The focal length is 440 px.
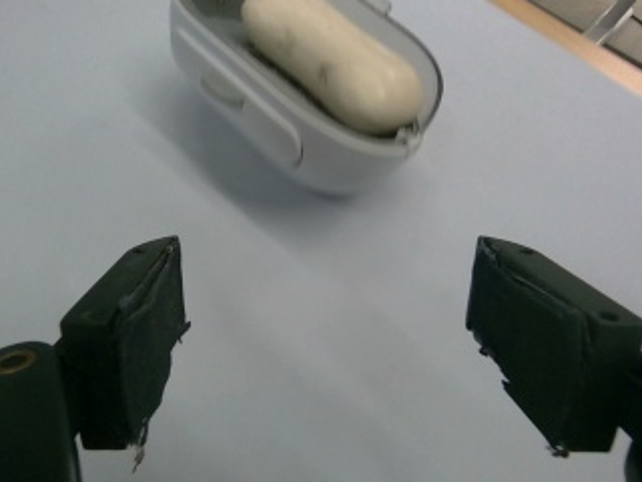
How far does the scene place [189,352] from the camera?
0.18 metres

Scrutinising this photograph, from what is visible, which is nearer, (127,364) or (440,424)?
(127,364)

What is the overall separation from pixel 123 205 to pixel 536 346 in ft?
0.59

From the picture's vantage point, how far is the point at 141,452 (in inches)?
6.13

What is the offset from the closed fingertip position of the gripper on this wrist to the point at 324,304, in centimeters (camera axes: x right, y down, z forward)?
(0.0, 2.2, 8.3)

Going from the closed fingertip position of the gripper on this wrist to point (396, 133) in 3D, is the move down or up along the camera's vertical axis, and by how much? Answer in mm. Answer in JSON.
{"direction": "up", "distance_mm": 49}

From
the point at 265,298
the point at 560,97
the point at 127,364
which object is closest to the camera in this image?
the point at 127,364

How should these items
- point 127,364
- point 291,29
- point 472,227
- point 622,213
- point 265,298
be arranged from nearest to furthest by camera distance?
point 127,364
point 291,29
point 265,298
point 472,227
point 622,213

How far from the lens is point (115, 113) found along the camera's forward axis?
0.22m

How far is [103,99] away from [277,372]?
0.551 feet

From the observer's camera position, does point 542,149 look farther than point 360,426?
Yes

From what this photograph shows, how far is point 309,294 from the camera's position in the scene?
19.6 cm

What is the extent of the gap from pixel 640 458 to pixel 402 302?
135 mm

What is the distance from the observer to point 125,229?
0.634 feet

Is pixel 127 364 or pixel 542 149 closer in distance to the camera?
pixel 127 364

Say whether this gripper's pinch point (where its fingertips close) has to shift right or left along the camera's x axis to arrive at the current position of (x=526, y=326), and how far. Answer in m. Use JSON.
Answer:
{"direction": "right", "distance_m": 0.037}

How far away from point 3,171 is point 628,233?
1.052 ft

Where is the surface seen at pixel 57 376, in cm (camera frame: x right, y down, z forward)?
(-3.8, 1.9, 5.9)

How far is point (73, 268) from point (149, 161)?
0.06 metres

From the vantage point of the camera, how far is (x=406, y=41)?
185mm

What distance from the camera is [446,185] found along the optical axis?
0.24 metres

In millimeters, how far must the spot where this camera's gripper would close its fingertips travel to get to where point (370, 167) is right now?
73

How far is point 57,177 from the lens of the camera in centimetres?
19.9

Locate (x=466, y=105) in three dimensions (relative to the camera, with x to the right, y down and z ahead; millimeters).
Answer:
(87, -81, 268)

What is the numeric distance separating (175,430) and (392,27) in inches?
7.30

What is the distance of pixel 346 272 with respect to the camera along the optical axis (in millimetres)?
204

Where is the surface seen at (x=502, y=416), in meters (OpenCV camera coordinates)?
(0.076, 0.074, 0.188)
